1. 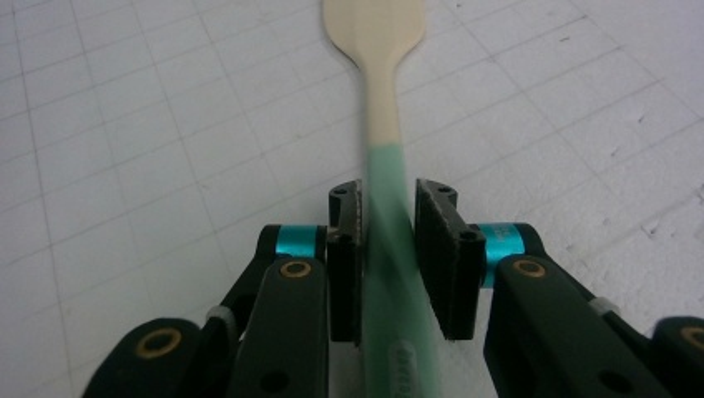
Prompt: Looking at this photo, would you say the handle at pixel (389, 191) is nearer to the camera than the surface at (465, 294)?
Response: no

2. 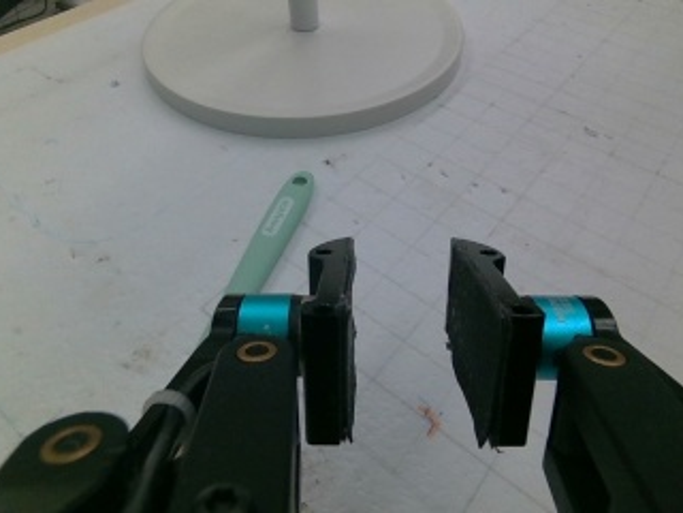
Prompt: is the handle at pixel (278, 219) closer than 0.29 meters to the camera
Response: yes

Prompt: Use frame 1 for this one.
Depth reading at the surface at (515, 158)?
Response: Looks like 0.122 meters.

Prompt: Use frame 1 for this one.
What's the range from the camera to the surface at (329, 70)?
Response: 0.139 meters from the camera.

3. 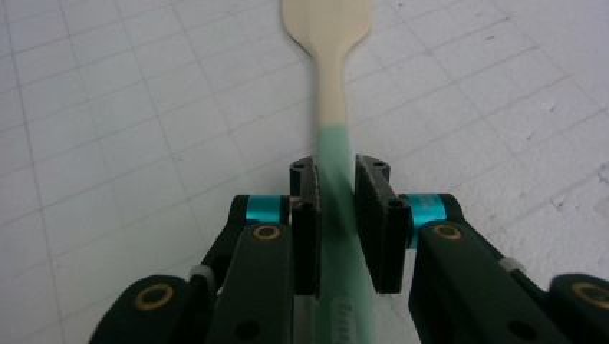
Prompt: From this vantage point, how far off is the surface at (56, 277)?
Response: Its depth is about 0.101 meters.

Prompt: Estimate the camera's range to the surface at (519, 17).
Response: That's 0.150 meters.

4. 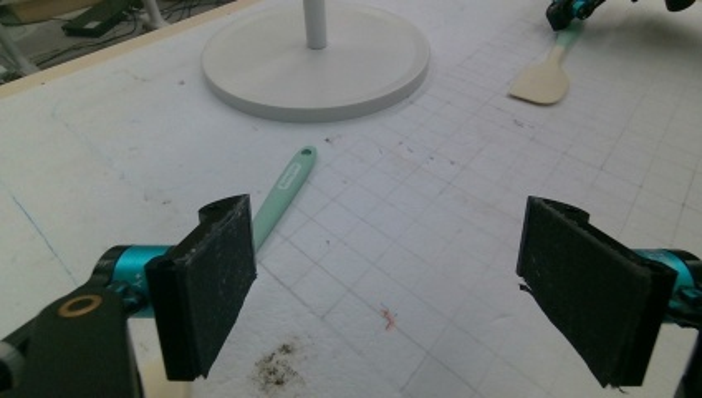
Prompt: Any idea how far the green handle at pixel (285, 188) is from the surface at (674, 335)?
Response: I'd say 0.211 meters.

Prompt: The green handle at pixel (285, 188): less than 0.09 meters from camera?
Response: no

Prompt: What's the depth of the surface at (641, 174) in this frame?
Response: The depth is 0.238 meters.

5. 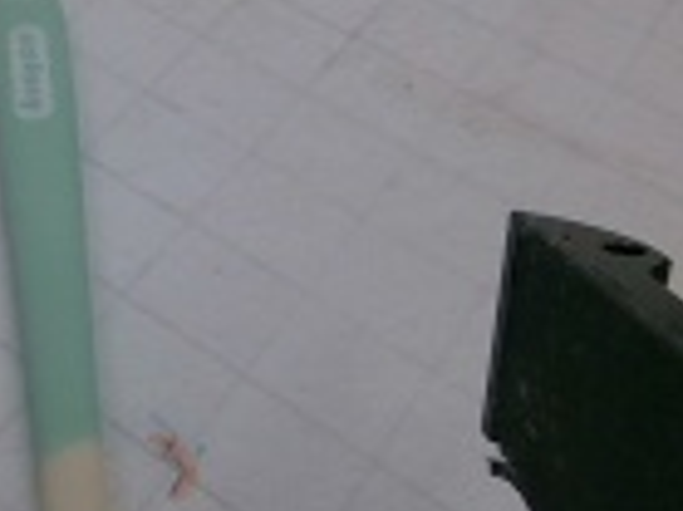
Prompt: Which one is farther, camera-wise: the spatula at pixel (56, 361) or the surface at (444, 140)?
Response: The surface at (444, 140) is more distant.

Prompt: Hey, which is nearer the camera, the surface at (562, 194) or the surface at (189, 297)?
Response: That's the surface at (189, 297).

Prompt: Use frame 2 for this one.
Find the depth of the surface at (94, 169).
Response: Looks like 0.240 meters.

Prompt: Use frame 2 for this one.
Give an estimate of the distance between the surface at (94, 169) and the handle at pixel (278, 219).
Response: Roughly 0.107 meters in a straight line.

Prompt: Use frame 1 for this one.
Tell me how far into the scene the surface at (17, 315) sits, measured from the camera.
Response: Looks like 0.104 meters.

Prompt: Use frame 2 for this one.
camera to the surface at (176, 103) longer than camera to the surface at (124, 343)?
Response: yes

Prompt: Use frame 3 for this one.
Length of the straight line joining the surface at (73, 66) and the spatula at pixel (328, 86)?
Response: 0.111 meters or so.

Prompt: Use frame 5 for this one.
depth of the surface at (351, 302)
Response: It's roughly 0.183 meters from the lens.

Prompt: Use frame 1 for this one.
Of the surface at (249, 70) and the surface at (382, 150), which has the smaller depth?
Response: Should be the surface at (382, 150).

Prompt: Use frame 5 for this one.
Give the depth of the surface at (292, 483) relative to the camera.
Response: Around 0.162 meters.

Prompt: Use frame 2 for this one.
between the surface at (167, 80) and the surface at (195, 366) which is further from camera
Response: I think the surface at (167, 80).

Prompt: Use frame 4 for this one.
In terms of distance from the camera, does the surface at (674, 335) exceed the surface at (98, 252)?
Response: no

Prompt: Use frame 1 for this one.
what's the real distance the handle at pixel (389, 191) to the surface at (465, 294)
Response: 0.037 meters or so.

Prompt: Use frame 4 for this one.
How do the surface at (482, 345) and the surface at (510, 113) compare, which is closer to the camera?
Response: That's the surface at (482, 345).

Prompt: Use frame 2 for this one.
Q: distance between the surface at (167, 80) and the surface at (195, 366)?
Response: About 0.243 meters apart.

